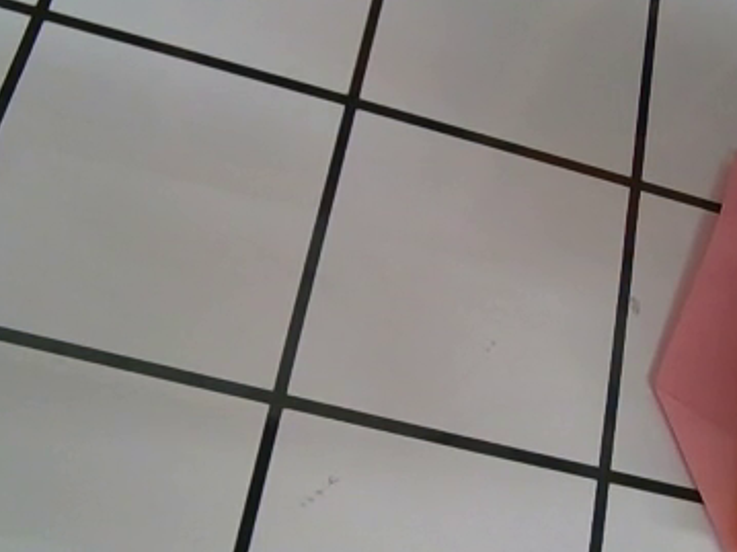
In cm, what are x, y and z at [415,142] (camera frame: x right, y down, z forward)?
(1.5, -4.3, 26.5)

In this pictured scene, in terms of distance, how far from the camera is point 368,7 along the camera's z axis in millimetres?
280

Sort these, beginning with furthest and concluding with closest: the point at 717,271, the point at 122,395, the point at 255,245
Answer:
1. the point at 717,271
2. the point at 255,245
3. the point at 122,395

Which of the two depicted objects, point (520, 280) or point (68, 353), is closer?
point (68, 353)

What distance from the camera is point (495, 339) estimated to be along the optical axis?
247 millimetres

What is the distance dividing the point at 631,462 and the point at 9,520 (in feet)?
0.575

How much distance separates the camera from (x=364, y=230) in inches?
9.91

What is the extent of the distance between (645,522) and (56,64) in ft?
0.739

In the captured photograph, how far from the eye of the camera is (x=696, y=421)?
249 mm

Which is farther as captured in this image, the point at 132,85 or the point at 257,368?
the point at 132,85

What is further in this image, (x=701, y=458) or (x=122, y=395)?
(x=701, y=458)

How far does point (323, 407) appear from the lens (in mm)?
231

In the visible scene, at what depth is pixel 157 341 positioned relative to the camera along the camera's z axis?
230 millimetres

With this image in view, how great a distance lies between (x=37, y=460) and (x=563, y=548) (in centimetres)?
14.7

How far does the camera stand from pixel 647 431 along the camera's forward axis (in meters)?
0.245

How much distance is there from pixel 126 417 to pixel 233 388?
2.9 cm

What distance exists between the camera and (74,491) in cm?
21.3

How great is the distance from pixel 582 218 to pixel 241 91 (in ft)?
0.384

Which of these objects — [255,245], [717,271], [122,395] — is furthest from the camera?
[717,271]

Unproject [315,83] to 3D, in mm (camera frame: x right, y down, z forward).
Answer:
(-17, -62, 266)

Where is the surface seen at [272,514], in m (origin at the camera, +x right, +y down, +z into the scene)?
(-0.026, 0.065, 0.219)

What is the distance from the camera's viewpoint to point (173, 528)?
0.214 meters

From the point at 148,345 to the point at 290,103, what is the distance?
8.9 cm
